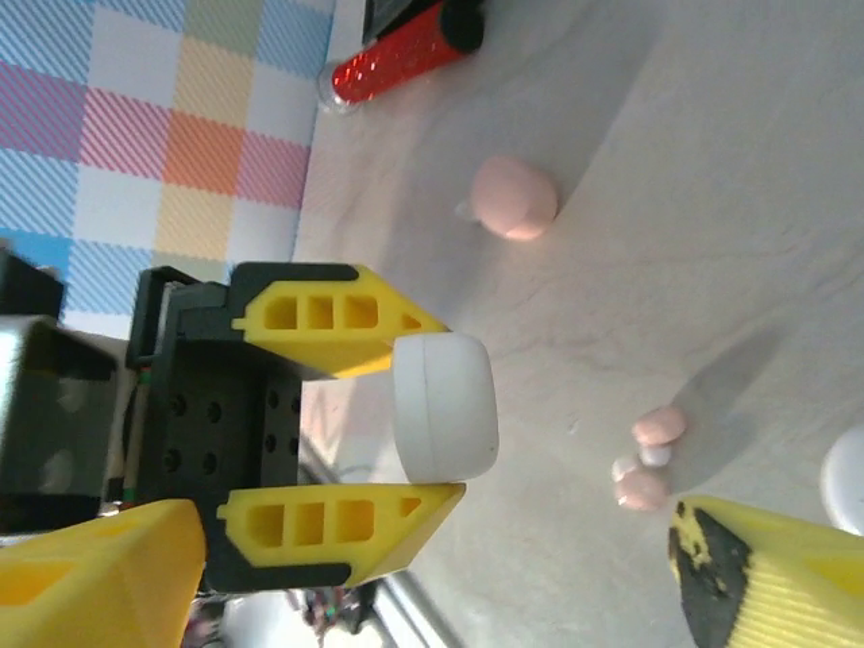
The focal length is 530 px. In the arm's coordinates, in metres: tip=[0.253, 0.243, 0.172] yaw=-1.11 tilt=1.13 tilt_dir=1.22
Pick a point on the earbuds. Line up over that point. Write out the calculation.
Earbuds: at (658, 427)
Where the gripper would land: (822, 489)
Gap right in the image ≈ -0.051 m
Gap up in the image ≈ 0.024 m
Image right, in the arm's axes = (cos(yaw), sin(yaw)) = (cos(-1.11), sin(-1.11)) = (0.445, -0.896)
Image up, in the arm's axes = (-sin(yaw), cos(yaw)) = (0.896, 0.445)
Move = gap right × image right + gap up × image up = -0.051 × (0.445, -0.896) + 0.024 × (0.896, 0.445) = (-0.001, 0.056) m
Goal = tip + move = (0.253, 0.243) + (-0.001, 0.056) = (0.252, 0.299) m
Length of the move = √((-0.001)² + 0.056²) = 0.056 m
Lined up to begin with (within 0.02 m)? 0.056 ≥ 0.02, so no
